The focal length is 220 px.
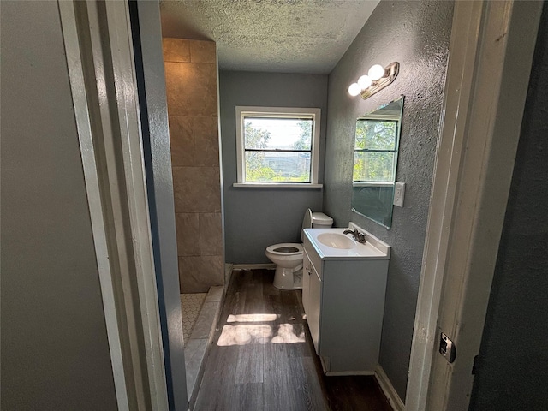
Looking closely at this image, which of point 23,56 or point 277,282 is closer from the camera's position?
point 23,56

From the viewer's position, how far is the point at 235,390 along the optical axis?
1382 mm

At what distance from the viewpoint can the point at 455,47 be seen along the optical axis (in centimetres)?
46

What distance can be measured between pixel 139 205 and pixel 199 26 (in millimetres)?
1922

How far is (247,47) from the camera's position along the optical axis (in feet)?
6.77

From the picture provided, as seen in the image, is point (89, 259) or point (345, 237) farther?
point (345, 237)

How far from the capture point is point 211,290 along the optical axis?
90.1 inches

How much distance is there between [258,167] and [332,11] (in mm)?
1683

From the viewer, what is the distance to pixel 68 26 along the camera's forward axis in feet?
1.27

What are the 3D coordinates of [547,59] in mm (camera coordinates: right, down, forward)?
(505, -269, 405)

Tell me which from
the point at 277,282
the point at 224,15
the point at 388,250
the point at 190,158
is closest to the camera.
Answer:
the point at 388,250

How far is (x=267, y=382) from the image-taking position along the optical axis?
4.68 feet

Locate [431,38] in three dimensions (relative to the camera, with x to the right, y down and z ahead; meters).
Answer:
(0.73, -0.77, 1.01)

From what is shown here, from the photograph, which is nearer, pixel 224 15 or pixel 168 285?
pixel 168 285

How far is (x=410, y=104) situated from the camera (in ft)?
3.88

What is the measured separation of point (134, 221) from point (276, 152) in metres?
2.45

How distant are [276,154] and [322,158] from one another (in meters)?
0.59

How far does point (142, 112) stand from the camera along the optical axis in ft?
2.37

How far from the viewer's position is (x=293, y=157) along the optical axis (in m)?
2.84

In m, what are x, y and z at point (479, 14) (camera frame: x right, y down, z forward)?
(0.38, -0.35, 0.40)

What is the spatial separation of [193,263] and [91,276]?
2.00 metres

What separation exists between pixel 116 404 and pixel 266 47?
250 cm

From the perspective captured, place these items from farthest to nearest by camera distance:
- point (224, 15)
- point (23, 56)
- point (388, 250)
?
point (224, 15) > point (388, 250) > point (23, 56)
